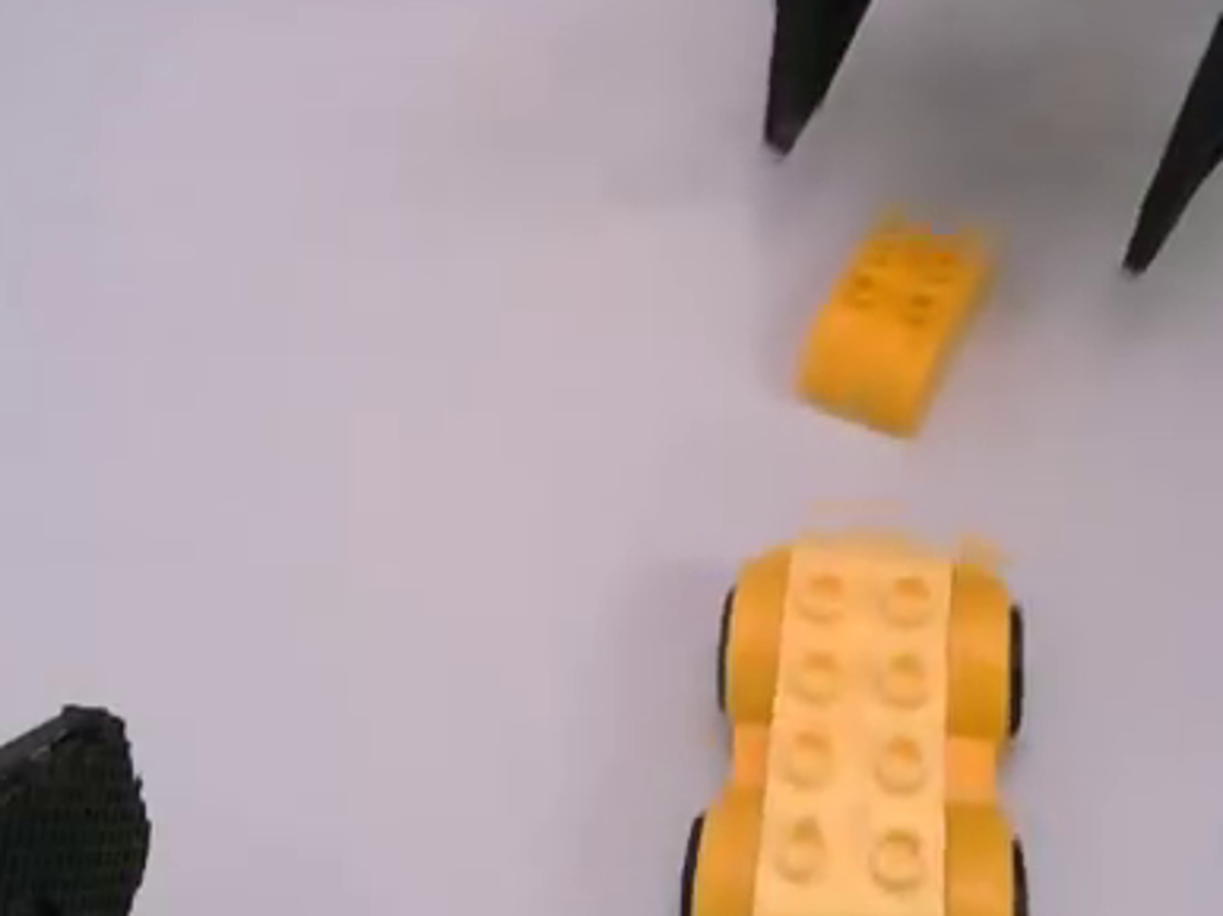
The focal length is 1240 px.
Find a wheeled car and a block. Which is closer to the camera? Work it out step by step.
Wheeled car: pixel (853, 803), depth ≈ 21.1 cm
Block: pixel (895, 321), depth ≈ 30.5 cm
Depths: 21.1 < 30.5
Answer: wheeled car
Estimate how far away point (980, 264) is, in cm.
32.1
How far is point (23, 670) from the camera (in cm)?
29.1
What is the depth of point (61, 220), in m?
0.398
